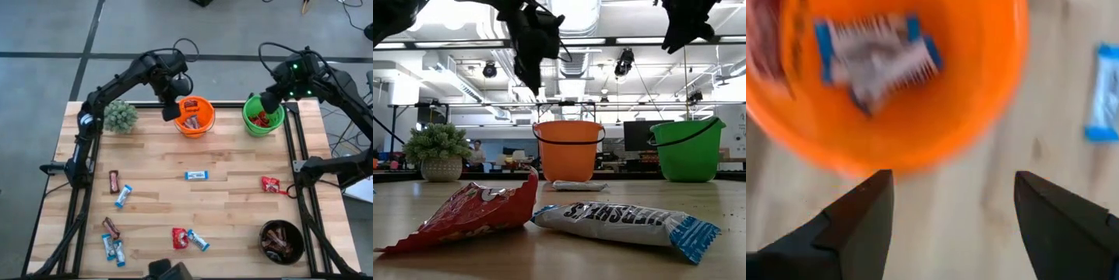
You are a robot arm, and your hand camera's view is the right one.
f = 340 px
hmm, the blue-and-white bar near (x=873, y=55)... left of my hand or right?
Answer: left
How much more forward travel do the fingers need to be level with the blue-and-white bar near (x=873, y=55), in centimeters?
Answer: approximately 19.1 cm
